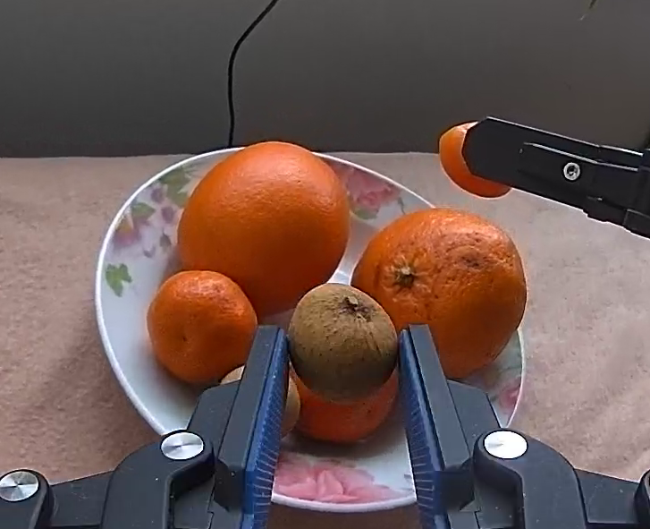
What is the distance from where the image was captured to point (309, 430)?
186 millimetres

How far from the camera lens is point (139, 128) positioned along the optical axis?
1.371 feet

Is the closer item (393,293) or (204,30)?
(393,293)

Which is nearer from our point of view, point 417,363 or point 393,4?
point 417,363

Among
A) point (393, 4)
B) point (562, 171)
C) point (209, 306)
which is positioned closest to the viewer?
point (562, 171)

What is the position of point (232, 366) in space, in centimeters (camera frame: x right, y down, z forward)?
(-3.0, 3.4, 17.7)

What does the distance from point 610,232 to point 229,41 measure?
331 mm

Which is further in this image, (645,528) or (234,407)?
(234,407)

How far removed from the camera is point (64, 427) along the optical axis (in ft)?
0.577

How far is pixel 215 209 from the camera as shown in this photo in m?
0.194

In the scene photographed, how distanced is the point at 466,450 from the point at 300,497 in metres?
0.093

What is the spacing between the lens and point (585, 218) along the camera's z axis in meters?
0.389

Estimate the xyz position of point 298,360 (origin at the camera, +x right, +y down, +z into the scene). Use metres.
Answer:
(-0.006, 0.021, 0.118)

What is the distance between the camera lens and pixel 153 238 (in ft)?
0.715

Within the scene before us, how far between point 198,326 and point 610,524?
5.21 inches

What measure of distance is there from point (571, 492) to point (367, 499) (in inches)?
4.12

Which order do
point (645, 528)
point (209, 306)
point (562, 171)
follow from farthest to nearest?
point (209, 306) → point (562, 171) → point (645, 528)

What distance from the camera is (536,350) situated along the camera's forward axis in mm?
276

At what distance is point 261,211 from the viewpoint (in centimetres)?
19.3

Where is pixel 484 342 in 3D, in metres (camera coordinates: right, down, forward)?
(0.059, 0.030, 0.197)

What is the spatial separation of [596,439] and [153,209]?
236 mm

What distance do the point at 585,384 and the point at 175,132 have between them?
1.171 ft

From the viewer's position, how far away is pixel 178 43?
1.236ft
